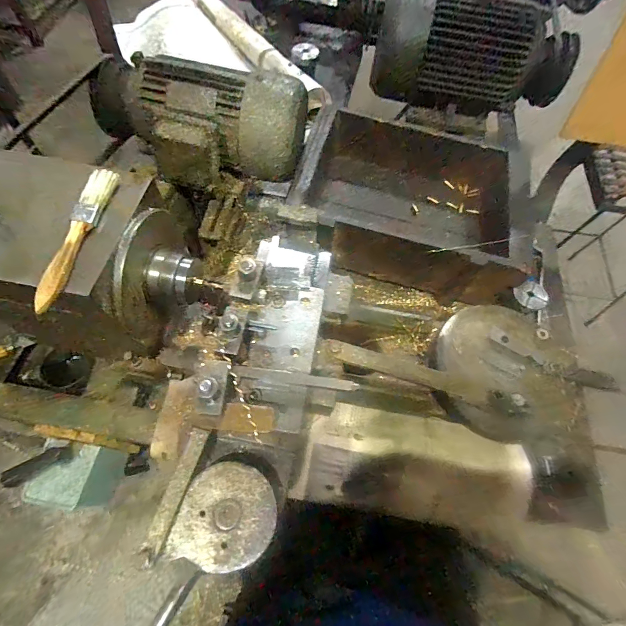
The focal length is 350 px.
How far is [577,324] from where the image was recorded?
1626mm

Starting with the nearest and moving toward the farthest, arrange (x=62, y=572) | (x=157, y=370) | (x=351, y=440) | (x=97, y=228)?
(x=97, y=228) < (x=157, y=370) < (x=351, y=440) < (x=62, y=572)

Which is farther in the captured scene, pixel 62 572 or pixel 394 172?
pixel 62 572

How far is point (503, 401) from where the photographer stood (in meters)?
0.43

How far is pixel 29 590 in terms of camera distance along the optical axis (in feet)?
3.39

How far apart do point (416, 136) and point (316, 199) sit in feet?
0.82

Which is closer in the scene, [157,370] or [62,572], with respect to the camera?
[157,370]

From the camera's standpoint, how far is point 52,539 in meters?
1.09

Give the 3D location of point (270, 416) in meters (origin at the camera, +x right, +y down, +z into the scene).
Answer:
(-0.043, 0.104, 0.353)

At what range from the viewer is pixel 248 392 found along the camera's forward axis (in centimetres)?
38.2

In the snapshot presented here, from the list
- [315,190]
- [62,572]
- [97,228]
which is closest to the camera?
[97,228]

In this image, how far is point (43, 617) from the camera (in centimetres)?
100.1

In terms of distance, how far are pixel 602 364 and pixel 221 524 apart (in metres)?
1.91

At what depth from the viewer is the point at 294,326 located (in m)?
0.42

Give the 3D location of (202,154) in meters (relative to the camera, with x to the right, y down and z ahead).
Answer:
(-0.172, -0.246, 0.543)

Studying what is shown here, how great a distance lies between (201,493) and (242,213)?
1.711ft

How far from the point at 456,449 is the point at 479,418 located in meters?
0.09

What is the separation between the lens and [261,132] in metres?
0.55

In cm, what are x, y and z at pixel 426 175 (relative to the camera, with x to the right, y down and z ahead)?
(24.5, -29.5, 75.5)

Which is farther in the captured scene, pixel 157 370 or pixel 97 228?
pixel 157 370

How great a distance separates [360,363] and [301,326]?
96 millimetres

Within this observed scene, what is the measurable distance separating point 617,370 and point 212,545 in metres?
1.93

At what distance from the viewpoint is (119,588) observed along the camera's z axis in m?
1.14
